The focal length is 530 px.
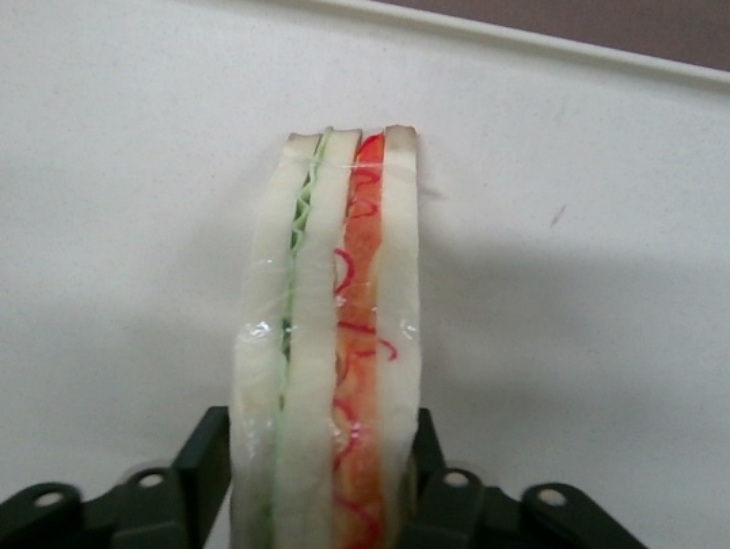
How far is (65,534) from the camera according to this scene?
10.4 centimetres

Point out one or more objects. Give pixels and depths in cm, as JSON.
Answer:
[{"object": "sandwich", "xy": [330, 324], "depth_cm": 14.2}, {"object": "tray", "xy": [86, 201], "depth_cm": 20.1}]

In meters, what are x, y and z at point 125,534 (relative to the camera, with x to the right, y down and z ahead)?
(-0.043, 0.046, 0.094)

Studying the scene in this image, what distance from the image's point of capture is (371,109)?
190 mm

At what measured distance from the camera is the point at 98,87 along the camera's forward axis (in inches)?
7.55

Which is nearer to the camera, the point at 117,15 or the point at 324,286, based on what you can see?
the point at 324,286

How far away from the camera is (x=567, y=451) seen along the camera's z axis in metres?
0.215

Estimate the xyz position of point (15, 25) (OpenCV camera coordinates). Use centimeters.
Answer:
(-12.7, -9.1, 18.7)

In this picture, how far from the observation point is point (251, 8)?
0.604 ft

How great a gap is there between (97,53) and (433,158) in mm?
129

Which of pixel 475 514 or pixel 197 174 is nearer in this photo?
pixel 475 514

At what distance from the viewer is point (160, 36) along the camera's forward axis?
0.187 metres

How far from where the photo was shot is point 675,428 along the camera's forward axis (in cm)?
21.2

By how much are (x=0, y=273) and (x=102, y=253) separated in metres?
0.044

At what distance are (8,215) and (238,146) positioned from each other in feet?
0.314

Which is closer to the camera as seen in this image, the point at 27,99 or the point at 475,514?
the point at 475,514

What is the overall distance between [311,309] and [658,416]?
155 mm

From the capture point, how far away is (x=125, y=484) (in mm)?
115
